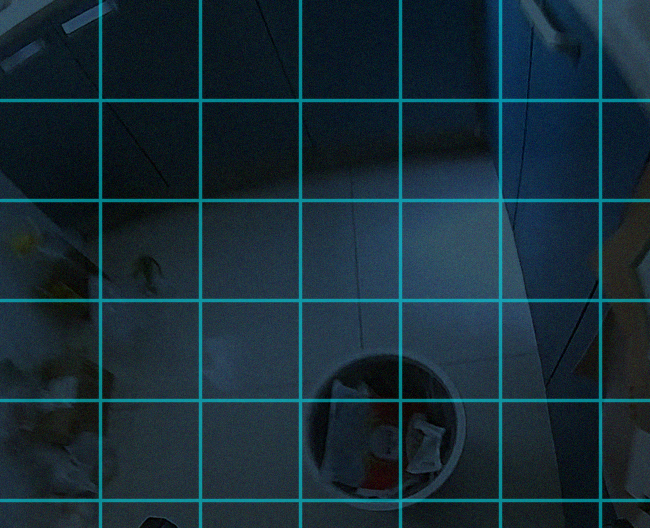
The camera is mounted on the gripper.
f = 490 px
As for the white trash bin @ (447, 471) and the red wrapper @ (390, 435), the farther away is the red wrapper.
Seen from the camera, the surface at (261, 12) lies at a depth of 88 cm.
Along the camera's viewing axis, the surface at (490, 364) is 94 cm out.
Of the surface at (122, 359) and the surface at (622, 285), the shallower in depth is the surface at (622, 285).
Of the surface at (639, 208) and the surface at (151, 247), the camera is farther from the surface at (151, 247).
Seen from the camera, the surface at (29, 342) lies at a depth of 114 cm.
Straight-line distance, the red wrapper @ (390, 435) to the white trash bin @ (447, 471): 14 cm.
